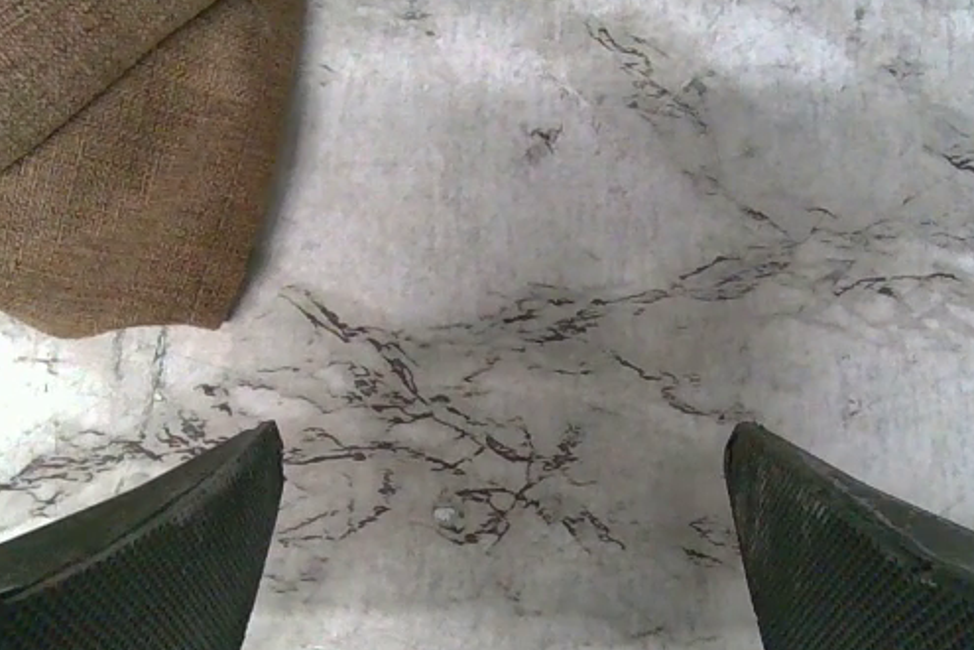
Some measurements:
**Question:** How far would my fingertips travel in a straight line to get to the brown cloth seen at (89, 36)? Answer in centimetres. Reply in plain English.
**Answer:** The separation between the fingertips and the brown cloth seen at (89, 36) measures 11.2 centimeters.

